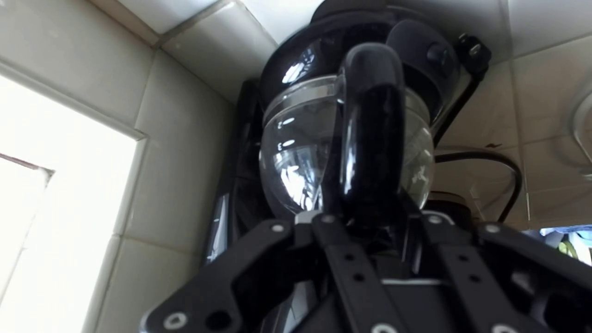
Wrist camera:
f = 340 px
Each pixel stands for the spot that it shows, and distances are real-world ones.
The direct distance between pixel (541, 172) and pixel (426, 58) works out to 341 mm.
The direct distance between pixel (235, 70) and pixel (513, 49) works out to 230 mm.
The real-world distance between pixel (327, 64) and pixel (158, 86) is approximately 138 mm.
